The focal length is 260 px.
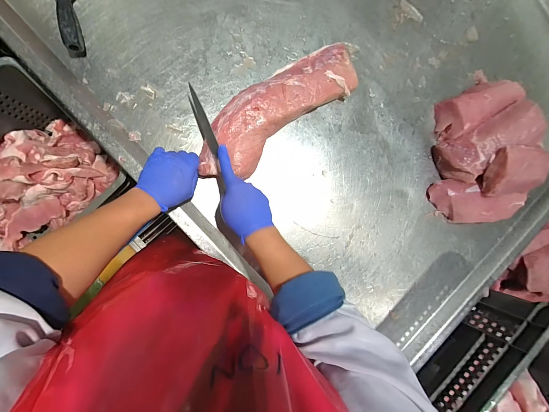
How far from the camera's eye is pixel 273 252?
15.64 inches

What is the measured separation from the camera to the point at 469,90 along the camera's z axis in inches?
25.98

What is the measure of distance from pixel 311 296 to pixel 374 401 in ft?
0.435

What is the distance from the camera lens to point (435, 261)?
64.5 centimetres

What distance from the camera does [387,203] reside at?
0.627 meters

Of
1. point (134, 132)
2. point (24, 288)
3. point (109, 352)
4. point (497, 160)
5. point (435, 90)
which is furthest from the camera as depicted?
point (435, 90)

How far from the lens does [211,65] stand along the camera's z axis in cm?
55.4

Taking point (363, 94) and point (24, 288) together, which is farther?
point (363, 94)

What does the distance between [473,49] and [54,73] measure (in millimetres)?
961

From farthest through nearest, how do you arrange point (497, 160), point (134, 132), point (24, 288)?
point (497, 160) > point (134, 132) > point (24, 288)

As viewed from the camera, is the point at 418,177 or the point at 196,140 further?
the point at 418,177

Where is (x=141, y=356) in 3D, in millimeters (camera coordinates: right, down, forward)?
(-115, 131, 219)

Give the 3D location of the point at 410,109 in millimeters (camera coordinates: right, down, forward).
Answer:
(334, -236, 633)

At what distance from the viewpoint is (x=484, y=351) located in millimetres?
574

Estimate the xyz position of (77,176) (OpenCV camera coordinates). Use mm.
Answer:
(-555, -83, 709)

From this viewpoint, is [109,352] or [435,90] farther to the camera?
[435,90]

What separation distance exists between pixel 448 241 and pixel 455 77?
16.45 inches

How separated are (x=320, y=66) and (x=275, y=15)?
0.167 m

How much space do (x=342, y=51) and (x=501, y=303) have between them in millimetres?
683

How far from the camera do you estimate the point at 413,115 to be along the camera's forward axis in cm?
63.2

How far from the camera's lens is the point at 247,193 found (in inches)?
17.75

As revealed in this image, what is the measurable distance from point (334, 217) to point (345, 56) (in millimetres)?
353

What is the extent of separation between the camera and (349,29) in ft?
2.028
